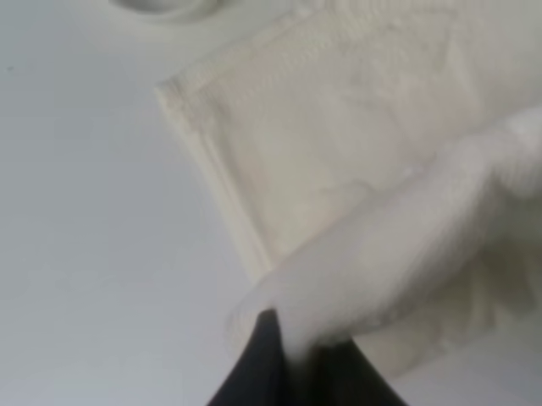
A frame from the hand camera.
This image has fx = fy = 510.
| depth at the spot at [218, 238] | 20.7 cm |
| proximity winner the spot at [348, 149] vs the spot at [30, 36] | The spot at [348, 149] |
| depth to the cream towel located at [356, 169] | 20.4 cm |
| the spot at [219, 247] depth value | 20.6 cm |
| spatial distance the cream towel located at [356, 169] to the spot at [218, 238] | 6.1 cm |
